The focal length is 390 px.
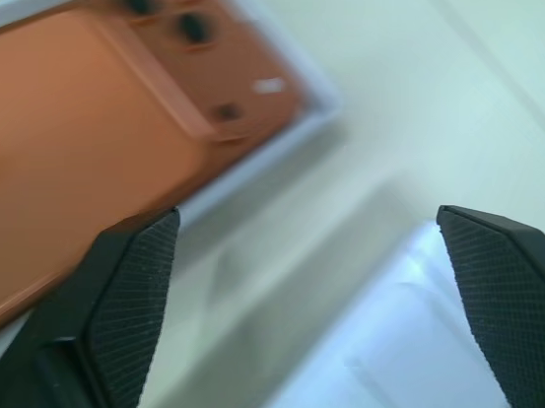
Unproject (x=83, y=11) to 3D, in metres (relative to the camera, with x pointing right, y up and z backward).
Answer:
(-0.069, 0.071, -0.140)

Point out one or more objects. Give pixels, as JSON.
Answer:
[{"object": "phone", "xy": [94, 103]}]

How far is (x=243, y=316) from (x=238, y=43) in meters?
0.108

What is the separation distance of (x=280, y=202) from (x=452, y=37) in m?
0.162

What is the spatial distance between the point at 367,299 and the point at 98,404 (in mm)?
116

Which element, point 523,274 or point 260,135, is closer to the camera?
point 523,274

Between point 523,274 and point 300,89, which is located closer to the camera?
point 523,274

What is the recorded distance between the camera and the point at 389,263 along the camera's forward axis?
0.166 metres

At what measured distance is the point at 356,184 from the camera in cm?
17.7

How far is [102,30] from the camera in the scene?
14.0 centimetres

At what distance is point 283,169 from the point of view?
168 mm

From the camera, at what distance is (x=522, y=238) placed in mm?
72

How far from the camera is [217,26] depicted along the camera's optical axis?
0.156 meters

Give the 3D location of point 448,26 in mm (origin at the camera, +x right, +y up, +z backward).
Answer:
(109, 110, -233)

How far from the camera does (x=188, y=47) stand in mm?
148

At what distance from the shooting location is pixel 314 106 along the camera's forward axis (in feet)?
0.599

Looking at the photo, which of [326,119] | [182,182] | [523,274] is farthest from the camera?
[326,119]
